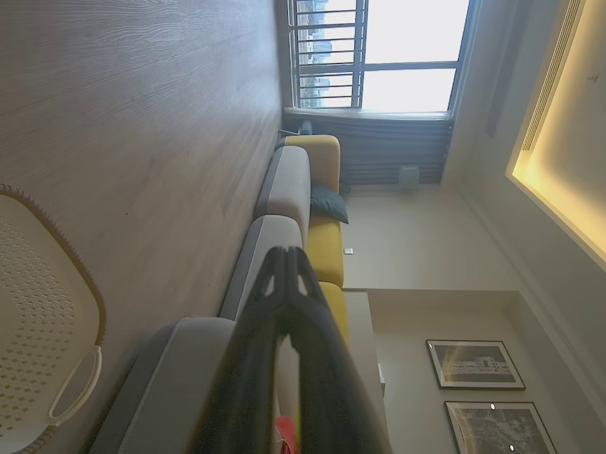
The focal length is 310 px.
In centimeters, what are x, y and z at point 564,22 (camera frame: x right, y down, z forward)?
(233.7, -182.9, 263.5)

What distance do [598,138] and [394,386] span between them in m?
2.711

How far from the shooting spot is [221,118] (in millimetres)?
1503

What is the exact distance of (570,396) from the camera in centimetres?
225.4

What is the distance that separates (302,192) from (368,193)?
6.256 ft

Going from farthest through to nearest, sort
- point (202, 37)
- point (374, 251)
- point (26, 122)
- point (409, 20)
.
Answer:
point (409, 20), point (374, 251), point (202, 37), point (26, 122)

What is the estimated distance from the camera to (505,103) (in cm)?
330.8

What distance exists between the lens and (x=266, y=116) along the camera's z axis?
8.636 ft

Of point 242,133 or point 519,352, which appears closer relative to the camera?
point 242,133

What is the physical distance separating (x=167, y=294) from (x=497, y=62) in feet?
12.895

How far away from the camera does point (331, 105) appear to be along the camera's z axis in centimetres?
405.9

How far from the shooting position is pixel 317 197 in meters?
3.005

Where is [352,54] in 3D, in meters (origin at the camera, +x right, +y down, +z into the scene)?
(0.600, -2.118, 3.712)

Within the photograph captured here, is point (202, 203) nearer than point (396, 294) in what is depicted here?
Yes

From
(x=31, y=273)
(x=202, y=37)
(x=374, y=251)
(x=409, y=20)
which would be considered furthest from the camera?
(x=409, y=20)

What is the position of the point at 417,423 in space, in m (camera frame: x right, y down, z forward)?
(0.817, 1.411, 2.238)

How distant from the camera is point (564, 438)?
216.5 centimetres

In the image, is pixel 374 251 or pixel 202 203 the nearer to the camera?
pixel 202 203

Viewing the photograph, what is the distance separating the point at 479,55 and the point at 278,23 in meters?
2.180

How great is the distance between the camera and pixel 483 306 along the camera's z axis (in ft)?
9.429

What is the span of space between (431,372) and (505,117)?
2.742 metres

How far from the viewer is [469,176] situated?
154.52 inches

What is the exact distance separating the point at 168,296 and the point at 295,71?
3.429 metres
